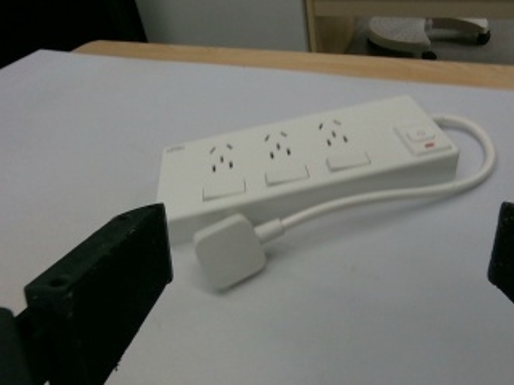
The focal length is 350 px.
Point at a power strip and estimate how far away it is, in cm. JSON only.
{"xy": [267, 170], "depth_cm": 24.9}
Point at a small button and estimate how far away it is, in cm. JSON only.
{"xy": [339, 162], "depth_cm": 24.2}
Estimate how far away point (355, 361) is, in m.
0.173
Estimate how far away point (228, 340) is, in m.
0.188
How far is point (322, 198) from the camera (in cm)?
23.9
